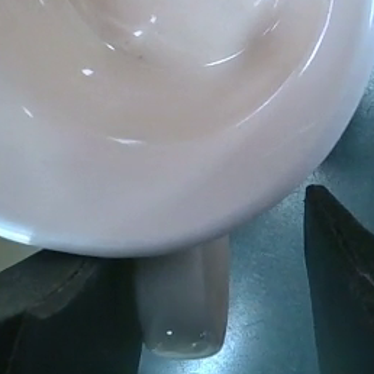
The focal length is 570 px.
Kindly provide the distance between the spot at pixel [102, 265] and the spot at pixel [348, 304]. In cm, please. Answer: roughly 4 centimetres
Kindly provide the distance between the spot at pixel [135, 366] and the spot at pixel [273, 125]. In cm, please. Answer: roughly 6 centimetres
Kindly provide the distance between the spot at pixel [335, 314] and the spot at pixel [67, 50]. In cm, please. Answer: roughly 8 centimetres
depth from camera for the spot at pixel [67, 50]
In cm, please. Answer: roughly 13 centimetres
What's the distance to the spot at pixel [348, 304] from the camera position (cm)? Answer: roughly 8 centimetres
